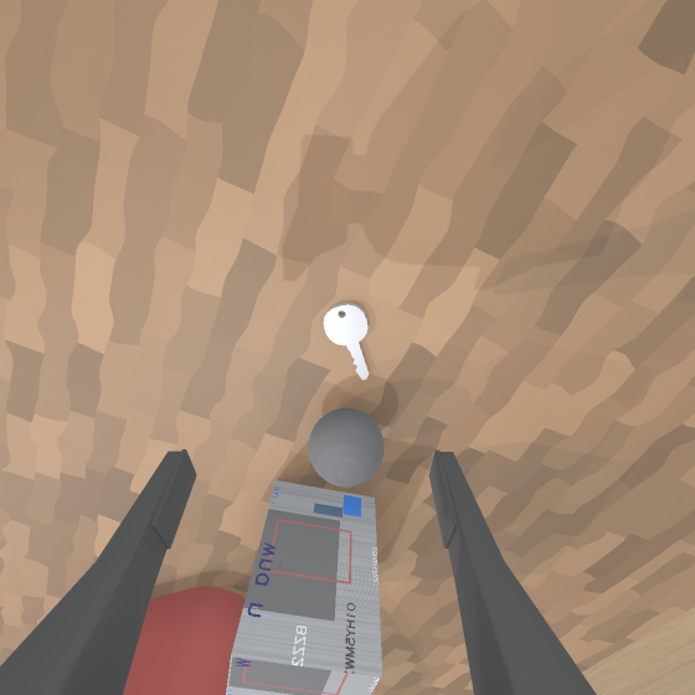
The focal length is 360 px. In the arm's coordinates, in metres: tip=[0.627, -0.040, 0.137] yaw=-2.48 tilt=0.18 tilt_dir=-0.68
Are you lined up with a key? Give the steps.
Key: pixel (349, 331)
Spot straight below the gripper: (329, 351)
Gap right in the image: about 0.011 m
Gap up in the image: about 0.014 m
Image right, in the arm's axes = (cos(yaw), sin(yaw)) = (cos(-2.48), sin(-2.48)) = (-0.789, -0.614)
Image up, in the arm's axes = (-sin(yaw), cos(yaw)) = (0.614, -0.789)
Move = gap right * image right + gap up * image up = 0.011 * (-0.789, -0.614) + 0.014 * (0.614, -0.789) = (0.000, -0.018) m
New position = tip + move = (0.627, -0.040) + (0.000, -0.018) = (0.627, -0.058) m
Distance to move = sqrt(0.000^2 + (-0.018)^2) = 0.018 m
Lined up (within 0.02 m)? 0.018 < 0.02, so yes
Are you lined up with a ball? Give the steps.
Ball: pixel (346, 447)
Spot straight below the gripper: (329, 351)
Gap right in the image: about 0.011 m
Gap up in the image: about -0.035 m
Image right, in the arm's axes = (cos(yaw), sin(yaw)) = (cos(-2.48), sin(-2.48)) = (-0.789, -0.614)
Image up, in the arm's axes = (-sin(yaw), cos(yaw)) = (0.614, -0.789)
Move = gap right * image right + gap up * image up = 0.011 * (-0.789, -0.614) + (-0.035) * (0.614, -0.789) = (-0.030, 0.021) m
New position = tip + move = (0.627, -0.040) + (-0.030, 0.021) = (0.597, -0.019) m
Distance to move = sqrt((-0.030)^2 + 0.021^2) = 0.037 m
Lined up (within 0.02 m)? 0.037 >= 0.02, so no
